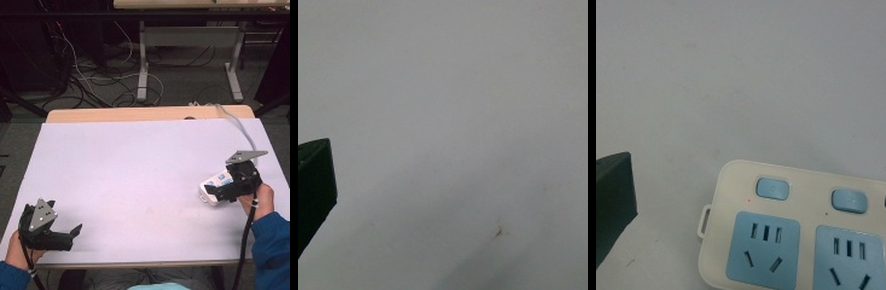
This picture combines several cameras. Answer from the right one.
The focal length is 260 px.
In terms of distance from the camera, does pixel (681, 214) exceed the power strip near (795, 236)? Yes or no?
yes
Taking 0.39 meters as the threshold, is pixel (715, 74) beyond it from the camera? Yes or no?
no
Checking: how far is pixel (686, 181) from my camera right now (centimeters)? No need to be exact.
19 centimeters or so.
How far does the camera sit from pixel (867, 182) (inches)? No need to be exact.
6 inches or so.
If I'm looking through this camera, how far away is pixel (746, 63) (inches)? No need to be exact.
Around 10 inches.
